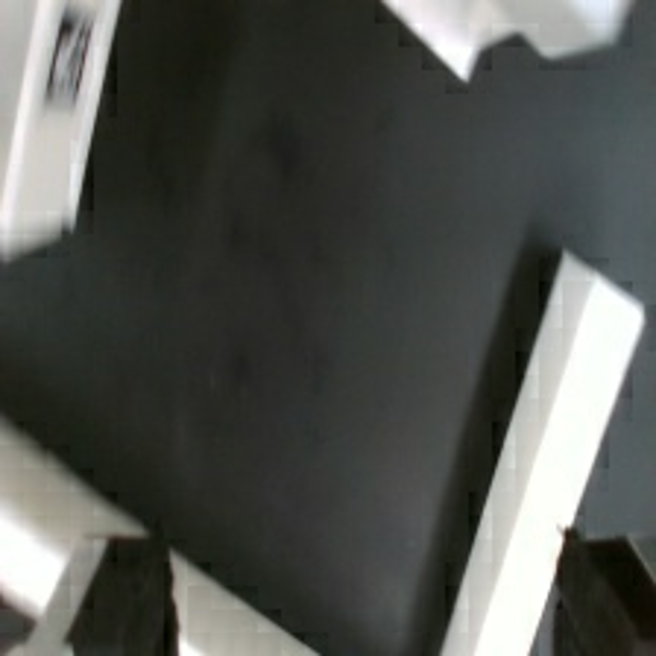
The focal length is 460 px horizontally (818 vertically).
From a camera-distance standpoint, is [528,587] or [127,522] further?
[127,522]

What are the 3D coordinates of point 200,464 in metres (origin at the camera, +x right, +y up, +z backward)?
(-0.065, -0.039, -0.229)

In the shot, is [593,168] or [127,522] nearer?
[593,168]

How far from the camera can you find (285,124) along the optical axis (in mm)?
204

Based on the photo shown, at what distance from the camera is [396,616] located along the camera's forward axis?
0.233 meters

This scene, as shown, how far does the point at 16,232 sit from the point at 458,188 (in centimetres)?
17.9

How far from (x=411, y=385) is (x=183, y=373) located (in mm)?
109

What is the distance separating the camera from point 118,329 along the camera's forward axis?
22.2 centimetres

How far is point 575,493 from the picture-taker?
0.185m

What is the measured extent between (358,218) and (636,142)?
0.387ft

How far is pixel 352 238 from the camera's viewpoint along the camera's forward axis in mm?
209

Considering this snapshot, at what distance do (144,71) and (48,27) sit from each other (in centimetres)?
4.3

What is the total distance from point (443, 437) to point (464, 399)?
14 millimetres

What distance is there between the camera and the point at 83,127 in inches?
8.01

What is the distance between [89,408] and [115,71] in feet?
0.303

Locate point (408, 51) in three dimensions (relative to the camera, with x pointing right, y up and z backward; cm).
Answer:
(3.2, 6.5, -19.6)

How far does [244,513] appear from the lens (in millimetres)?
231

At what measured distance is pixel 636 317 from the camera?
6.89 inches

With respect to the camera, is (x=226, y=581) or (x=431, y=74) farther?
(x=226, y=581)

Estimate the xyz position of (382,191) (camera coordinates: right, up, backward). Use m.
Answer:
(0.022, 0.033, -0.205)

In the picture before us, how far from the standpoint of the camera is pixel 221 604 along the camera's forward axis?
0.772 ft
